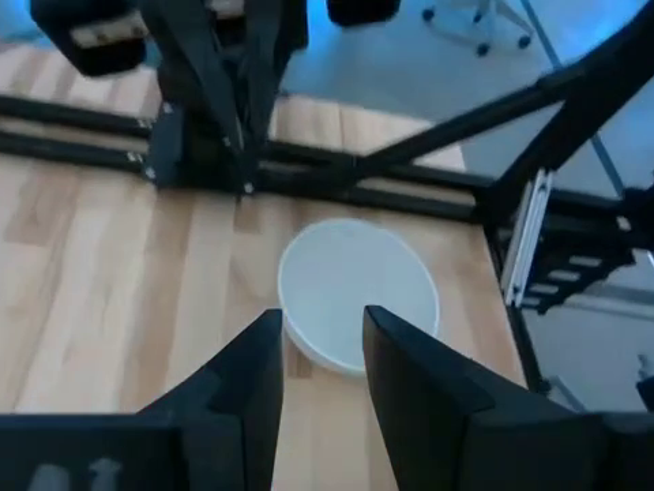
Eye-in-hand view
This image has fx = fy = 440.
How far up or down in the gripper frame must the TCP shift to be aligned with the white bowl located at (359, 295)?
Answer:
Down: 14.0 centimeters.
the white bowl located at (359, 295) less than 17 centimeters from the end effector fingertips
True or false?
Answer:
False.
